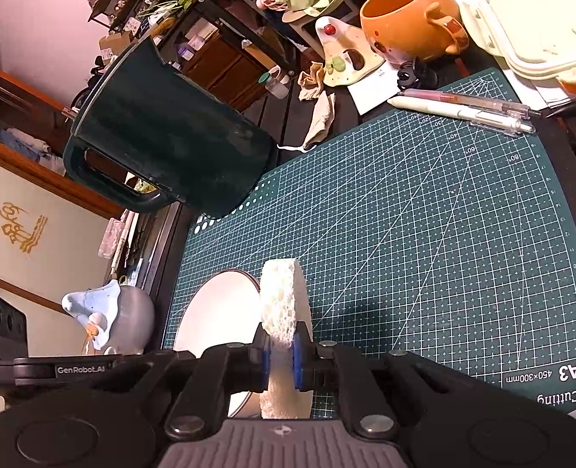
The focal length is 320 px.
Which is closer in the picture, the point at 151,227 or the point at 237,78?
the point at 151,227

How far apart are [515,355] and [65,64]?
8.954 ft

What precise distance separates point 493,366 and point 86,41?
100.58 inches

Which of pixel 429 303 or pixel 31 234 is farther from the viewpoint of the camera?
pixel 31 234

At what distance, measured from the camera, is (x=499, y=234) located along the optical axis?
16.8 centimetres

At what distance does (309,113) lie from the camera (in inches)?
15.51

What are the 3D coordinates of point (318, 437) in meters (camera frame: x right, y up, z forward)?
(0.006, -0.038, 0.051)

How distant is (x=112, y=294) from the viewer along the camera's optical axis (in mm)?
402

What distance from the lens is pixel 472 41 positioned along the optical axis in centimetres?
24.1

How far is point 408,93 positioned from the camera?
0.260 metres

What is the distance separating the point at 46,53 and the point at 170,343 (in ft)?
8.367

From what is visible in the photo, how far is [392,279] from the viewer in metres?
0.212

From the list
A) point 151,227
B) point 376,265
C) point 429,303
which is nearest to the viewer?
point 429,303

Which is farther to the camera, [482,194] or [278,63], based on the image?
[278,63]

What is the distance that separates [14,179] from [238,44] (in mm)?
1536

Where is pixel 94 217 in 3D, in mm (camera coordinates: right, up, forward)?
(-1198, 119, 1741)

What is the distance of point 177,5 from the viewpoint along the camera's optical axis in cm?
136.0

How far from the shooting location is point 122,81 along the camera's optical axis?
282mm

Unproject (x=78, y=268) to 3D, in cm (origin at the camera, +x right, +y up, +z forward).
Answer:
(-119.9, -18.0, 155.5)

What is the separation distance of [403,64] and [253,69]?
5.523 ft

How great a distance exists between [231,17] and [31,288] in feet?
5.744

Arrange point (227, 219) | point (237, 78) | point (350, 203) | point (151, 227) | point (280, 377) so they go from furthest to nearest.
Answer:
1. point (237, 78)
2. point (151, 227)
3. point (227, 219)
4. point (350, 203)
5. point (280, 377)

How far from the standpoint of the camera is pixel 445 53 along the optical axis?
0.246m
